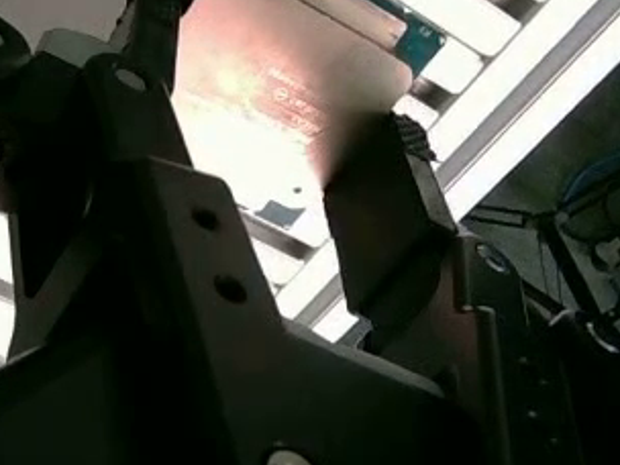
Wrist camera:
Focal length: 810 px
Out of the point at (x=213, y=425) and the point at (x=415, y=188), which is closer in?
The point at (x=213, y=425)

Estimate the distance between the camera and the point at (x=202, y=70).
Roughly 5.5 inches

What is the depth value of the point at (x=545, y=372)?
Roughly 3.9 inches

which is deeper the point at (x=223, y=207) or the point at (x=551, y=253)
The point at (x=551, y=253)

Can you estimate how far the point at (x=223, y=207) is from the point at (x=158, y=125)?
Roughly 0.7 inches

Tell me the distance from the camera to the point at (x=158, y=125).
Roughly 4.0 inches

